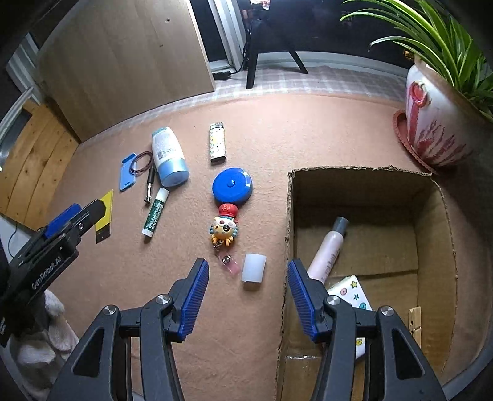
Would you need to add to the pink bottle at (328, 247)'s x-coordinate to reach the centre's x?
Answer:
no
Which way, left or right, would the little white cap at (254, 267) travel in the picture if someone kicked it straight away from the pink bottle at (328, 247)?
Answer:
left
